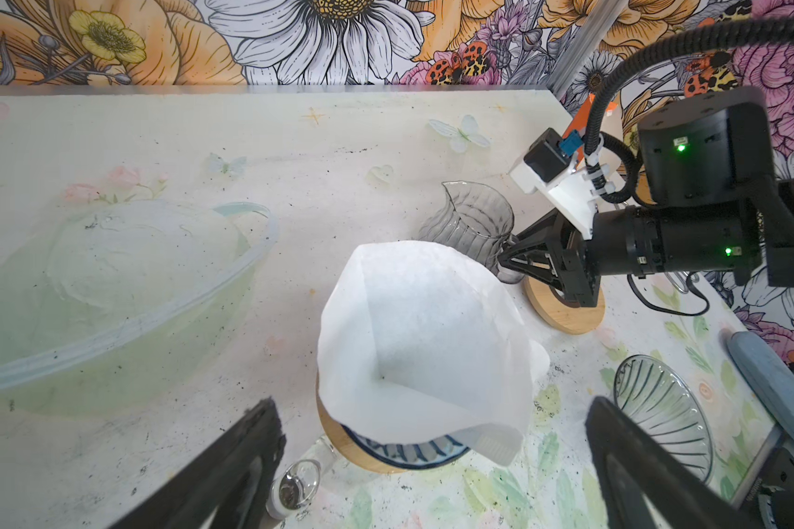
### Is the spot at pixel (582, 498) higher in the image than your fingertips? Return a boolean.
false

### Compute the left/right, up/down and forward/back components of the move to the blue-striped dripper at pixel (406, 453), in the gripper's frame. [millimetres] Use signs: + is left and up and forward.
[12, -58, 25]

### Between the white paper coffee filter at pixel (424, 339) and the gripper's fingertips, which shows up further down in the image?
the gripper's fingertips

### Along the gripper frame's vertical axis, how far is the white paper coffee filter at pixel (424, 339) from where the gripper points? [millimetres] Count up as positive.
-57

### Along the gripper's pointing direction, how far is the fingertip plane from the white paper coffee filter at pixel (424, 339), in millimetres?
93

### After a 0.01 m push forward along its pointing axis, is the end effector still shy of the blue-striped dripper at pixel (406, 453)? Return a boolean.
true

